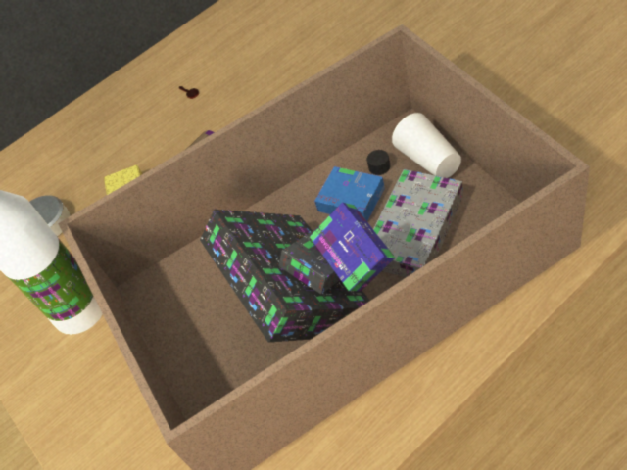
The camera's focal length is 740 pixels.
the box at (350, 191) distance from the cup at (425, 146) (inches) ... 5.3
depth margin the point at (283, 176) over the point at (549, 250) (inches) ... 8.6
the cup at (425, 146) camera distance (inches) ... 44.9
measured depth of the box at (350, 191) (inches) ... 45.6
depth of the point at (301, 147) (inches) ... 47.2
3D dist the point at (239, 144) to the point at (549, 250) (inches) ... 18.7
the point at (239, 144) distance from viewpoint (inches) ... 44.3
